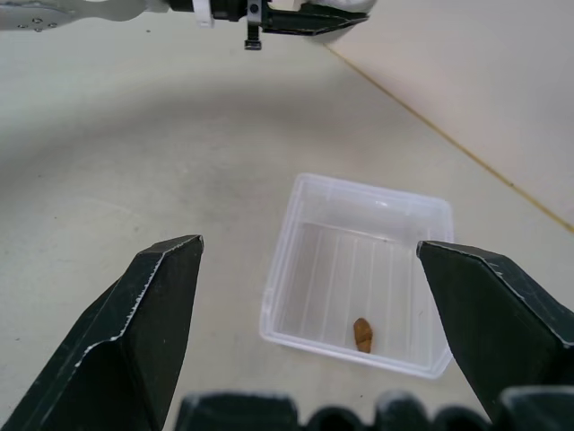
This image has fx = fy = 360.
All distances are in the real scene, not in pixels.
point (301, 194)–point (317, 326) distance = 4 in
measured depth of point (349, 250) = 10 in
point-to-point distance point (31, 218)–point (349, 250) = 9 in
